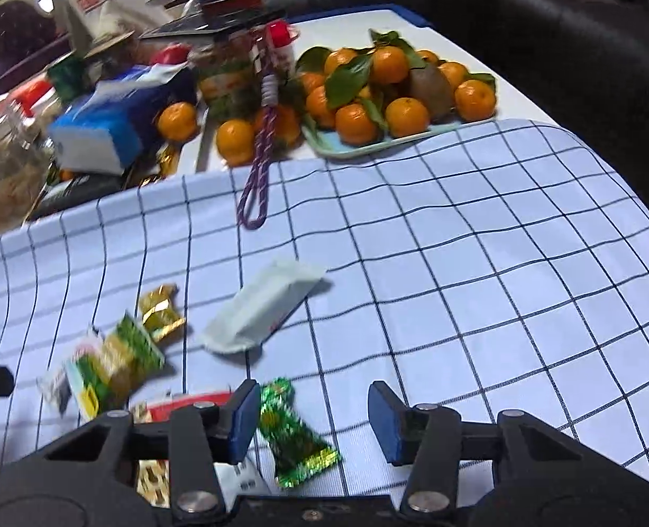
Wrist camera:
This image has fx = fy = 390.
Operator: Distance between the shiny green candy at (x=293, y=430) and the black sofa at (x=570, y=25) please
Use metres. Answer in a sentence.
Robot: Taking depth into account, the shiny green candy at (x=293, y=430) and the black sofa at (x=570, y=25) are 0.830 m apart.
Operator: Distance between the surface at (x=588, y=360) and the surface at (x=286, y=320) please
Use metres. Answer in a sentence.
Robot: Taking depth into account, the surface at (x=588, y=360) and the surface at (x=286, y=320) are 0.185 m apart.
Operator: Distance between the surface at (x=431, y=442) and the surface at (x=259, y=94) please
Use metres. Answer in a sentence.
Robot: Taking depth into account, the surface at (x=431, y=442) and the surface at (x=259, y=94) are 0.404 m apart.
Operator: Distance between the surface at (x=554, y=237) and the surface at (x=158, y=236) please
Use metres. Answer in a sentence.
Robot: Taking depth into account, the surface at (x=554, y=237) and the surface at (x=158, y=236) are 0.313 m apart.
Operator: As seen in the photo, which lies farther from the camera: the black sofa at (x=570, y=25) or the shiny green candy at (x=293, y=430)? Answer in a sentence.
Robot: Out of the black sofa at (x=570, y=25) and the shiny green candy at (x=293, y=430), the one further from the camera is the black sofa.
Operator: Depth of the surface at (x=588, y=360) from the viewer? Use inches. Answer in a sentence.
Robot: The surface at (x=588, y=360) is at a depth of 7.4 in.
